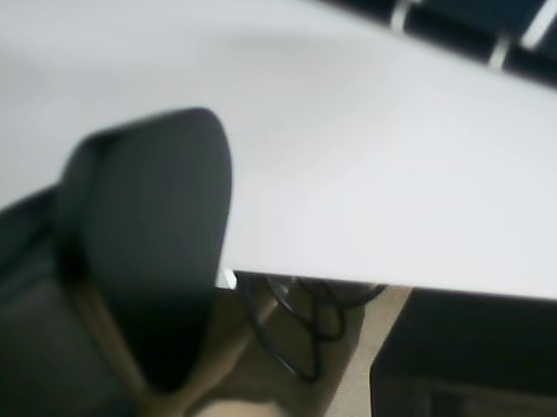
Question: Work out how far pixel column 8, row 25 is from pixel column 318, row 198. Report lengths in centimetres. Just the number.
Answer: 10.8

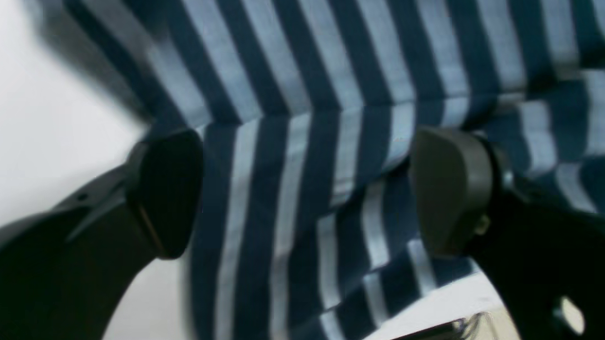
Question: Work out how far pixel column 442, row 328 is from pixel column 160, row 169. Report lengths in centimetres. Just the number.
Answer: 56.9

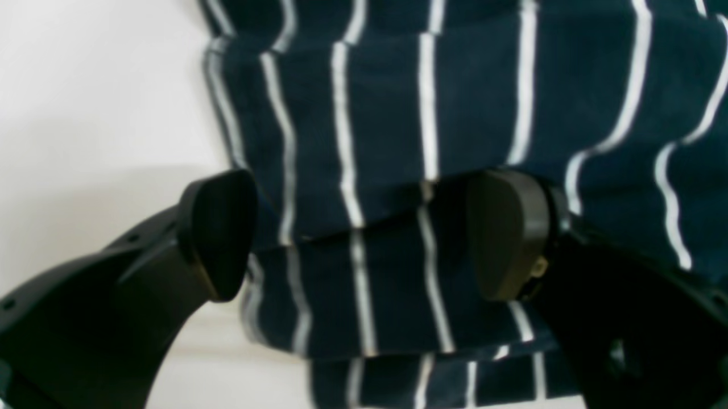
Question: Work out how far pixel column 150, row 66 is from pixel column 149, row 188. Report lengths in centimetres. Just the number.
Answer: 5.9

